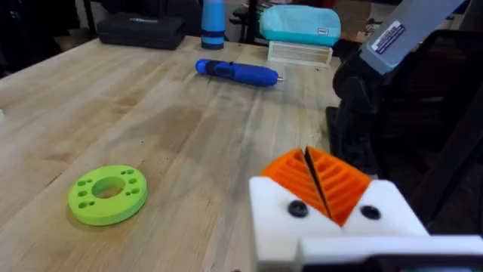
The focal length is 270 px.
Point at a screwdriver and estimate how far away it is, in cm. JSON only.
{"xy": [257, 75], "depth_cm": 64.5}
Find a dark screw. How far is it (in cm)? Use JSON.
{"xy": [297, 207], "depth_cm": 11.6}
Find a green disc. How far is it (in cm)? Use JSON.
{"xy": [108, 193], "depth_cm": 35.2}
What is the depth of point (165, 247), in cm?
30.1
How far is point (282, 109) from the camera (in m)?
0.584
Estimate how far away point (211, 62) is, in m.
0.676
